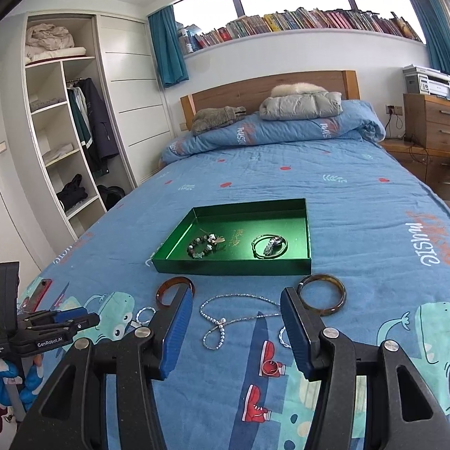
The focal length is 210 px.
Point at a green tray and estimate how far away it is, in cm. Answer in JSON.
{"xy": [240, 222], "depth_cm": 50.9}
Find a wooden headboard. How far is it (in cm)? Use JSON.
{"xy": [247, 93], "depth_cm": 151.4}
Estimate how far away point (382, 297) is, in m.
0.252
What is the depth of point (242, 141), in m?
1.294
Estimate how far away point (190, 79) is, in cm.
157.8
